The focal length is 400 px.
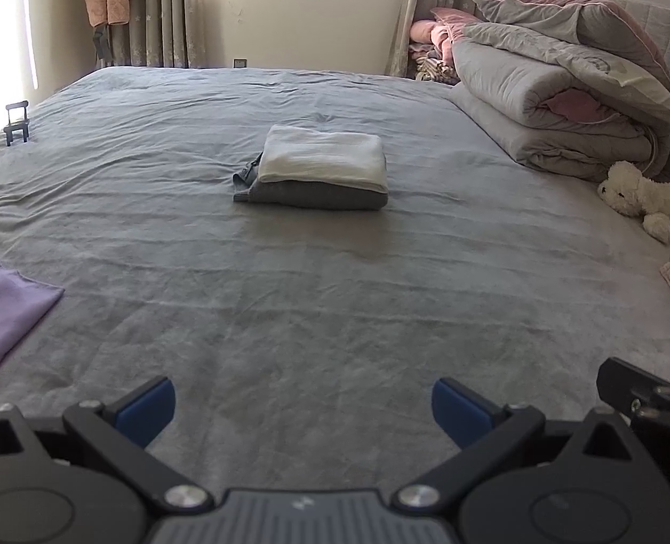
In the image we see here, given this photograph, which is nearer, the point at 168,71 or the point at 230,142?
the point at 230,142

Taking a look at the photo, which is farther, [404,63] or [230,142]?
[404,63]

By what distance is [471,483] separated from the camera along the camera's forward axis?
2.53 inches

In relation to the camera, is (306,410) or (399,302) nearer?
(306,410)

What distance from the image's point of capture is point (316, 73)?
4.715 ft

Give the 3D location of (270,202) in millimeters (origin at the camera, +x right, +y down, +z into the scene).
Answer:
(-93, -101, 571)

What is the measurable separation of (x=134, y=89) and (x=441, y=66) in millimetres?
1477

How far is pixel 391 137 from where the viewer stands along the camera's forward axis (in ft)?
2.870

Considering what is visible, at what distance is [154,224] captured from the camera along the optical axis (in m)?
0.507

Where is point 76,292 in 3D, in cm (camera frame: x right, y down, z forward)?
(-28.8, 2.0, 38.0)

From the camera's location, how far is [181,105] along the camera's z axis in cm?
99.2

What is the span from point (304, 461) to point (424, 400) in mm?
118

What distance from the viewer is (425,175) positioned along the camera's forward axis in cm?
70.9

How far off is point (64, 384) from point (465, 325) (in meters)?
0.403

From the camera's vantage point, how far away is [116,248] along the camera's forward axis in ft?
1.483

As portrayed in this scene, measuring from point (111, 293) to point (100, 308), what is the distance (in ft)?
0.085

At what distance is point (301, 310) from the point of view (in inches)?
15.84
